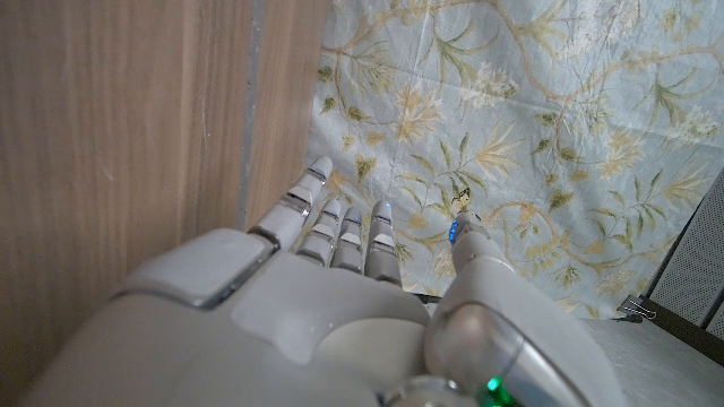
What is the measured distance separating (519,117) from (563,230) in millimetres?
273

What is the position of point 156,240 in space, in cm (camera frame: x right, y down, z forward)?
(-12.5, 1.5, 15.0)

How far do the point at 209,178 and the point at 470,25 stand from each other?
47.7 cm

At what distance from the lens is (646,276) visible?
61.8 cm

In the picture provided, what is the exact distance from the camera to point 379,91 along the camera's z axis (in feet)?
1.54

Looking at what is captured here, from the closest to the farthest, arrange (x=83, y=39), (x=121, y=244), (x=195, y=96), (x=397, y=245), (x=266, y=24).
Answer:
1. (x=83, y=39)
2. (x=121, y=244)
3. (x=195, y=96)
4. (x=266, y=24)
5. (x=397, y=245)

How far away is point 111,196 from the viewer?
0.383ft

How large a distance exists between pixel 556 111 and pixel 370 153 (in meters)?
0.36

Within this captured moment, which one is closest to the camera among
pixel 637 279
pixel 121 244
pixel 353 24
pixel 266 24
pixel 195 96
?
pixel 121 244

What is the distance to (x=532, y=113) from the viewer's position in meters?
0.48

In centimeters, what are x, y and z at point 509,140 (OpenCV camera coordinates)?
(28.7, -13.3, 50.5)

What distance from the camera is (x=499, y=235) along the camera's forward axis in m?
0.57

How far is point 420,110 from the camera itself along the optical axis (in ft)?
1.58

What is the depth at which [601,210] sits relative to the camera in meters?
0.55

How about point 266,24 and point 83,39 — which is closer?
point 83,39

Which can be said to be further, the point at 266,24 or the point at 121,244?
the point at 266,24

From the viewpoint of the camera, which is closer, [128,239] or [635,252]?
[128,239]

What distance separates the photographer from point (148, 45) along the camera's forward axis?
0.12m

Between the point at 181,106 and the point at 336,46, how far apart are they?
37.1 cm

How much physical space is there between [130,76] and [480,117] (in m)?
0.51

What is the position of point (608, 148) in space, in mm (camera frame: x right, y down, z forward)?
(487, -119, 507)

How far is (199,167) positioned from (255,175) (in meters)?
0.10

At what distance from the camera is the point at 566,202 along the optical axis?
0.55m
